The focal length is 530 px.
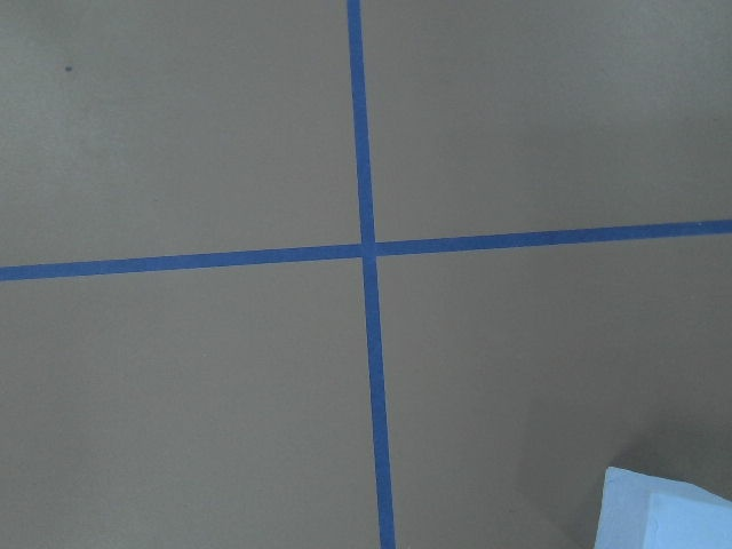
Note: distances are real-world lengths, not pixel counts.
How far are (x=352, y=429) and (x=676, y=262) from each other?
0.820 feet

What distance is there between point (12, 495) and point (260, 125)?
308 mm

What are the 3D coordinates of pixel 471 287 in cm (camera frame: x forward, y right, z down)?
(36.7, 7.3, 0.8)

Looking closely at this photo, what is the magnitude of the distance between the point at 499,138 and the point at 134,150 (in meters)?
0.261

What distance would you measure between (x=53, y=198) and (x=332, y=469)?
27.3 cm

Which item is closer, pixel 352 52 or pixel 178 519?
pixel 178 519

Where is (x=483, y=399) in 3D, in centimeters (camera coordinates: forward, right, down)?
(35.9, 7.9, 8.3)

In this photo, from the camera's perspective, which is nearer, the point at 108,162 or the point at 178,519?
the point at 178,519

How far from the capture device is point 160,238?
37.5 centimetres

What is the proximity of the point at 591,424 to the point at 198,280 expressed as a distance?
286mm

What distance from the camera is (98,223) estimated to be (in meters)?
0.375

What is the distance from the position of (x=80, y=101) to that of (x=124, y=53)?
0.047 m

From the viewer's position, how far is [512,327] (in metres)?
0.363

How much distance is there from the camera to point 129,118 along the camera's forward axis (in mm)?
383

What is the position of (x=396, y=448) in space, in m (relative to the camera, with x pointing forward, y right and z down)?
(0.357, 0.020, 0.116)

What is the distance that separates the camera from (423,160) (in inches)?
14.83

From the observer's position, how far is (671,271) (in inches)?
14.35

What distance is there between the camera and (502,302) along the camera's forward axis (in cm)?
36.5

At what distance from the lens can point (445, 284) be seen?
14.47 inches

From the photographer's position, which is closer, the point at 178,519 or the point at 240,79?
the point at 178,519

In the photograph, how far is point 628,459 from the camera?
0.353 m
